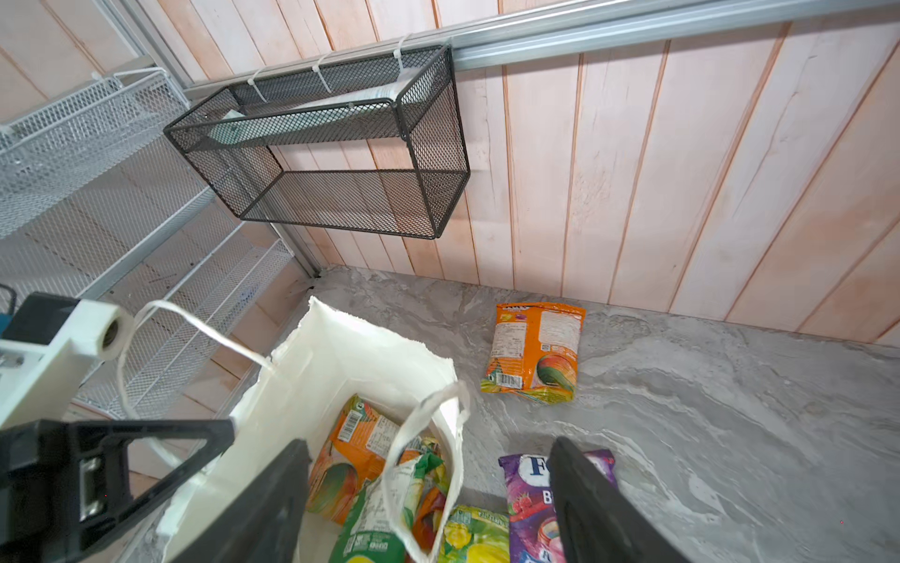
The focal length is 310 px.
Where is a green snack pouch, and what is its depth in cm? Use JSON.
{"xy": [476, 532], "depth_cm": 34.6}
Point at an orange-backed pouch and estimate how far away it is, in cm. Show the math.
Location: (532, 368)
Endpoints: (526, 396), (544, 303)
Size in pixels = √((544 - 526)² + (396 - 303)²) = 95 px
Physical size ≈ 14.5 cm
Distance = focal length × physical size / size in pixels = 310 × 14.5 / 95 = 47.3 cm
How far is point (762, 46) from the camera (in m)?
0.260
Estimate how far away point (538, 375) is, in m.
0.437
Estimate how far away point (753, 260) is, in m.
0.373
